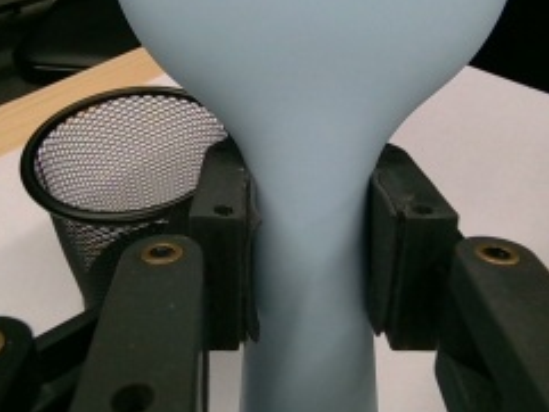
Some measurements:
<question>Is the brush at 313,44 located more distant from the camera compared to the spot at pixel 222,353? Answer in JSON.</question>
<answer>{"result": false}</answer>
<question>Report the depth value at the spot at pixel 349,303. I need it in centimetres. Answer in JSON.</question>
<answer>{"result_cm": 10.0}</answer>
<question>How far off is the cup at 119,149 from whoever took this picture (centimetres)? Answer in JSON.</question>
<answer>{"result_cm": 24.9}</answer>
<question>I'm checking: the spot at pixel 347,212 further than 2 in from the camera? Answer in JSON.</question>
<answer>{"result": true}</answer>
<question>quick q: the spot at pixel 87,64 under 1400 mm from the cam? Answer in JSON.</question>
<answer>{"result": true}</answer>
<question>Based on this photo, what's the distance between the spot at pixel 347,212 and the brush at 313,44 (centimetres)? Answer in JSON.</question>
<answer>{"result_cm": 3.3}</answer>
